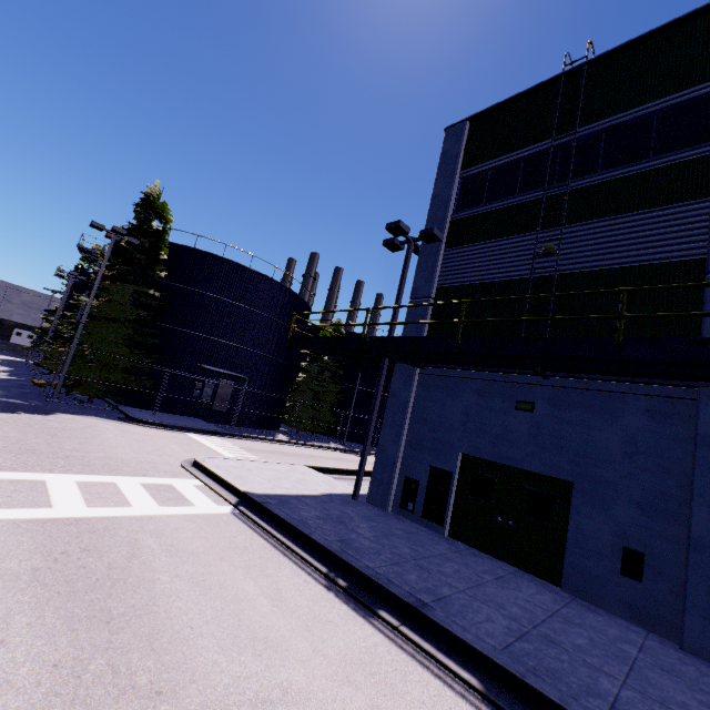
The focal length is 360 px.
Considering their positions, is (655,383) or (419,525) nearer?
(655,383)

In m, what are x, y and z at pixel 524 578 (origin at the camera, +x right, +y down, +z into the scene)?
(3.94, 5.21, 8.27)

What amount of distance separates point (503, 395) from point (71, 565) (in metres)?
9.93

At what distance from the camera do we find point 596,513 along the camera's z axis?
315 inches

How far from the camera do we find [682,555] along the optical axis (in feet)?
22.7

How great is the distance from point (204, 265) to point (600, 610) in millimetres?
27968

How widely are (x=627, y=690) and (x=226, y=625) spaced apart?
548 centimetres

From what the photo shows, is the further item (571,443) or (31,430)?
(31,430)

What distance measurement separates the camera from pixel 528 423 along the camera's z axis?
9500 mm

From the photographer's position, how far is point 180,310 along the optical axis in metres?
25.9

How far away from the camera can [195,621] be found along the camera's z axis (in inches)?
180

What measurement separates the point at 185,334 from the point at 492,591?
24779mm

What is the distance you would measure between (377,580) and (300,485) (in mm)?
6461

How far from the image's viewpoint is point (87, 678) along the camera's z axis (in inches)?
135

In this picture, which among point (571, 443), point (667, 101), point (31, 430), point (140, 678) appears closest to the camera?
point (140, 678)

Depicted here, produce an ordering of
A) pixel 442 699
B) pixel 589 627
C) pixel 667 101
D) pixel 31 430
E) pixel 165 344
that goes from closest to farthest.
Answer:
1. pixel 442 699
2. pixel 589 627
3. pixel 667 101
4. pixel 31 430
5. pixel 165 344

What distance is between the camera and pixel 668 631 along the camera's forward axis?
22.2 ft

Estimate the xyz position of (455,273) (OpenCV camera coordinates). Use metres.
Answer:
(3.54, -2.87, 12.52)

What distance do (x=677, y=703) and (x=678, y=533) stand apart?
3272mm

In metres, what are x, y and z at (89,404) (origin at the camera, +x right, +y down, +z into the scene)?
(-15.72, 2.92, 21.00)

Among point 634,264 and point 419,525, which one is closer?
point 634,264

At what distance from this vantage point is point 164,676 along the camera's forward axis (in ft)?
12.0

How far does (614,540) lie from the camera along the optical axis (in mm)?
7664
